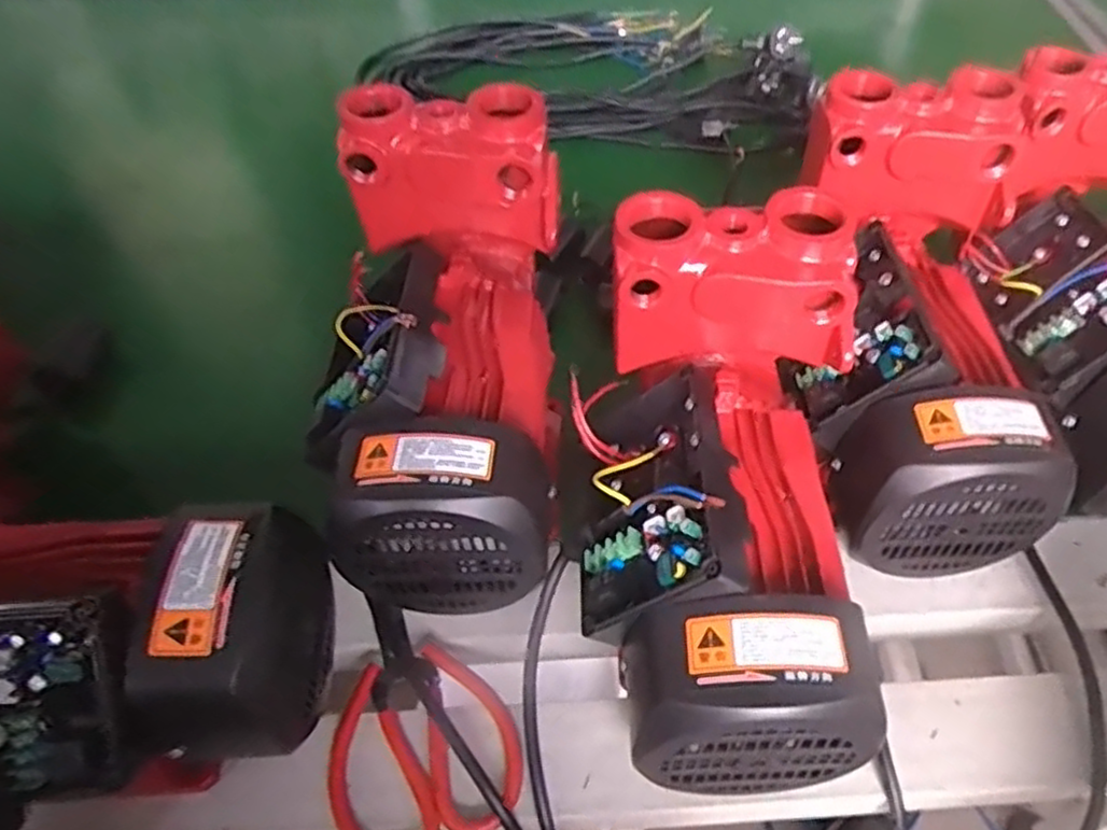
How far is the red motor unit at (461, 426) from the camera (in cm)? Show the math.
Edge pixels: (451, 101), (438, 614)
Physical size ≈ 29.7 cm
Size in the image = √((451 - 438)² + (614 - 101)²) = 513 px
Focal length ≈ 760 px
Depth = focal length · physical size / size in the image = 760 · 29.7 / 513 = 44.0 cm
